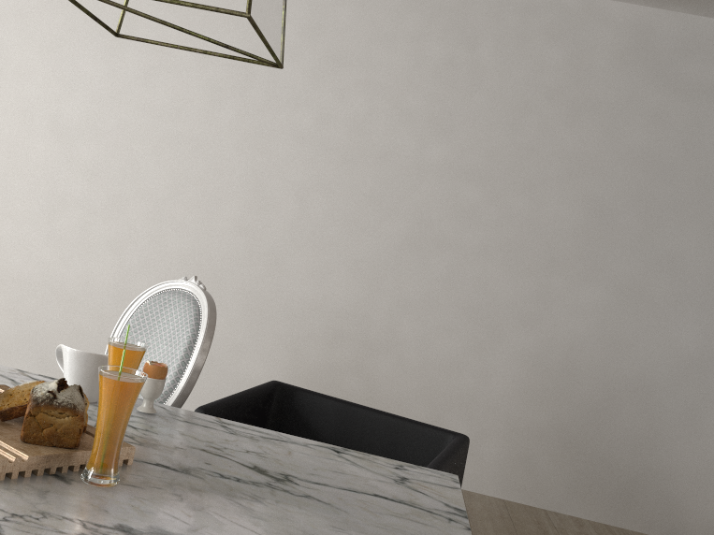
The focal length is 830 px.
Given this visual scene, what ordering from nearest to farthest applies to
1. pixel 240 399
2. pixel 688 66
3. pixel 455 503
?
pixel 455 503
pixel 240 399
pixel 688 66

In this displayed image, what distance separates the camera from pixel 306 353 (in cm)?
397

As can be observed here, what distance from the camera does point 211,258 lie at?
4.00 metres

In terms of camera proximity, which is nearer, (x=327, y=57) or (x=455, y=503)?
(x=455, y=503)

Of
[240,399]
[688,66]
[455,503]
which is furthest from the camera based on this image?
[688,66]

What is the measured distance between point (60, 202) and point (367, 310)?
1608 mm

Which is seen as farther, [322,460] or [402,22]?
[402,22]

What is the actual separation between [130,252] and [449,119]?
167 cm

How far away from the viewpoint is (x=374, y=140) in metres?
3.95

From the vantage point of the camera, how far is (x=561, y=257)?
390 cm

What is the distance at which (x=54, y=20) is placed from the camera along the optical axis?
4037mm

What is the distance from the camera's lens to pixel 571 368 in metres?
3.90

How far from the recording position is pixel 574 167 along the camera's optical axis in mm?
3892

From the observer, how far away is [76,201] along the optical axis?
159 inches

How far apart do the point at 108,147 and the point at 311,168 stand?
101 centimetres

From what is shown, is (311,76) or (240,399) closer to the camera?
(240,399)

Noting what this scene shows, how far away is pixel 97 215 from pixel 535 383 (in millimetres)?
2252

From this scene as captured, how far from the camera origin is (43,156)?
4043mm

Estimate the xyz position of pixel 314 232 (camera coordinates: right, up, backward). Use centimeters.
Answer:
(-20, 17, -397)

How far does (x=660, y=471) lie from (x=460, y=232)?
4.64ft

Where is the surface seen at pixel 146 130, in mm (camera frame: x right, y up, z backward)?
(-1033, 672, -4014)

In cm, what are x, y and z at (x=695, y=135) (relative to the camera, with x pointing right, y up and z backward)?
(155, 61, -386)

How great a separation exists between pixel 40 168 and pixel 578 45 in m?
2.66
